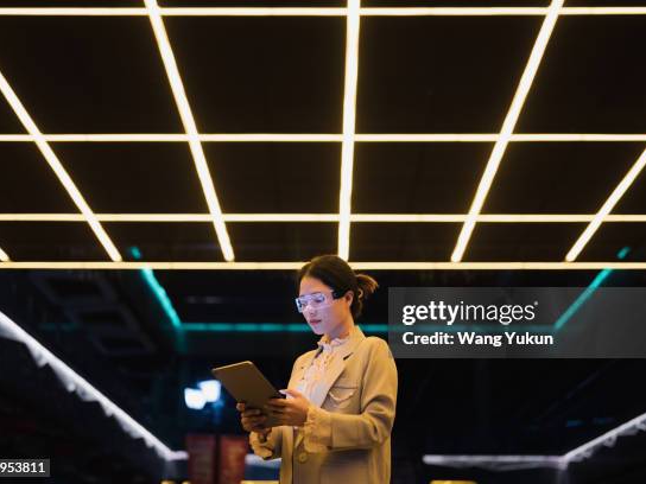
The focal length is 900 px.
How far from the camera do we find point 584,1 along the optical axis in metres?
5.70

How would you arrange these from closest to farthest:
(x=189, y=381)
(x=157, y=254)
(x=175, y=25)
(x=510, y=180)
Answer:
(x=175, y=25) < (x=510, y=180) < (x=157, y=254) < (x=189, y=381)

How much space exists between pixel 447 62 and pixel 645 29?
1348mm

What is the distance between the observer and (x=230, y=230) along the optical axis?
9.92m

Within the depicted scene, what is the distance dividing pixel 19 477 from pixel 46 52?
23.2ft

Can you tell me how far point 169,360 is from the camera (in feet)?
44.9

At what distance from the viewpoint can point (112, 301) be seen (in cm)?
1215

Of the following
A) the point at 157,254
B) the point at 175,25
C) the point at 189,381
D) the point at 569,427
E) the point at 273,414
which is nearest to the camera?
the point at 273,414

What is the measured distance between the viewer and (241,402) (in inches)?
90.0

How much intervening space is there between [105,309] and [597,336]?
656cm

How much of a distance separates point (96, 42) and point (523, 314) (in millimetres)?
6371

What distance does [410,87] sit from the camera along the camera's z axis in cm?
677

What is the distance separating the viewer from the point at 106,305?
40.2ft

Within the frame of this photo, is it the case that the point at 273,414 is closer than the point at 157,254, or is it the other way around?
the point at 273,414

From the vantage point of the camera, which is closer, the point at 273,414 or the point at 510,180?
the point at 273,414

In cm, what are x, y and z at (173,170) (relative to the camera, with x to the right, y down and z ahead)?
(-138, -67, 831)

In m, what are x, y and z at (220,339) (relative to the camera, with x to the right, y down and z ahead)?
(-1.49, 1.42, 13.02)

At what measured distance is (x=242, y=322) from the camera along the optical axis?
12.9 meters

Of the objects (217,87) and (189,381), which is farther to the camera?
(189,381)

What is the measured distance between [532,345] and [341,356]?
8288 millimetres

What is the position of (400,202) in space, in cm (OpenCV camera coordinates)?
(79, -40, 909)

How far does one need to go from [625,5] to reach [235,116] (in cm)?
310

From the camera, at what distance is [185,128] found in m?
7.48
